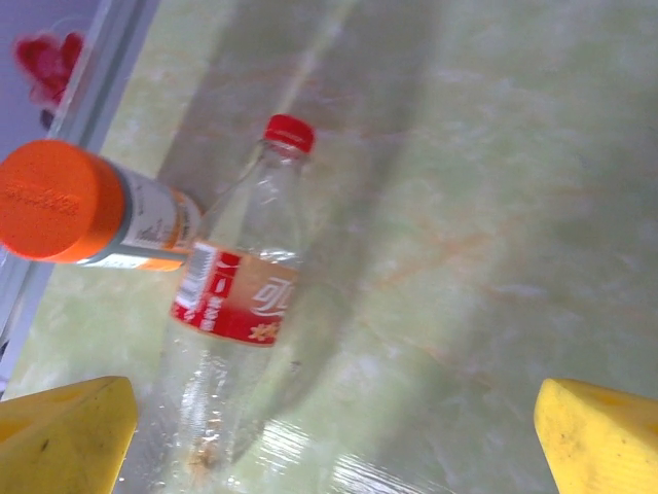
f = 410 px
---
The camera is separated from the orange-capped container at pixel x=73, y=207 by sixteen centimetres.
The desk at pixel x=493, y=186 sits twenty-five centimetres from the camera.
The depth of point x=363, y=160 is twenty-six centimetres.
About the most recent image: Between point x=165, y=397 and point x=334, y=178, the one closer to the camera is point x=165, y=397.
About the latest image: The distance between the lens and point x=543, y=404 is nine centimetres.
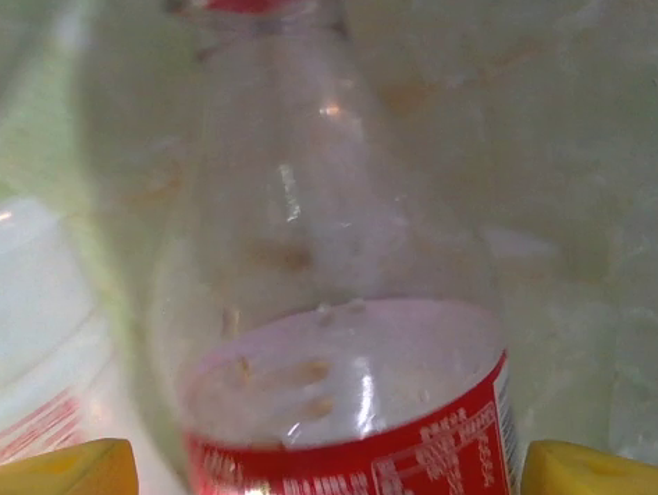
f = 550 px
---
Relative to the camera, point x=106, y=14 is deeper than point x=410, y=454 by four centimetres.
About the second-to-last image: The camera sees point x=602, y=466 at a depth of seven centimetres.
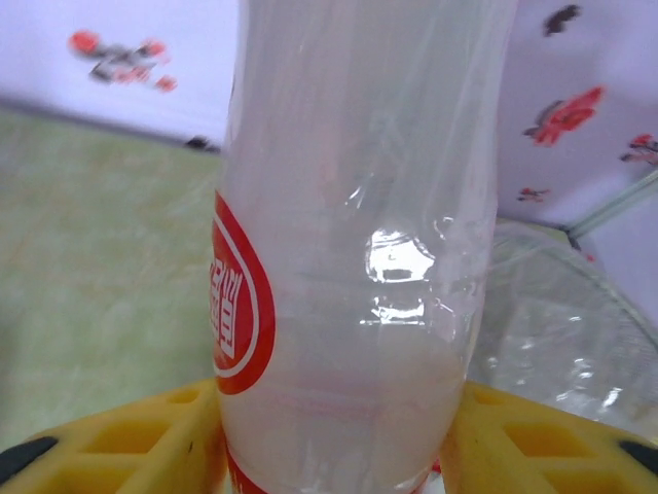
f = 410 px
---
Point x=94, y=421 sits seven centimetres from the camera.
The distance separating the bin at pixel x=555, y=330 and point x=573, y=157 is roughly fifty centimetres.
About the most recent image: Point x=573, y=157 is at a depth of seventy-one centimetres.
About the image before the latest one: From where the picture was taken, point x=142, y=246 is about thirteen centimetres away.
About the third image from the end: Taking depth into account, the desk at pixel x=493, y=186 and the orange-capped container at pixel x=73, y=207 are twenty-three centimetres apart.
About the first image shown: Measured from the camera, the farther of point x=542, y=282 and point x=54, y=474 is point x=542, y=282.
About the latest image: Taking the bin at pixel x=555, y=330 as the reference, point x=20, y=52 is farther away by twelve centimetres.
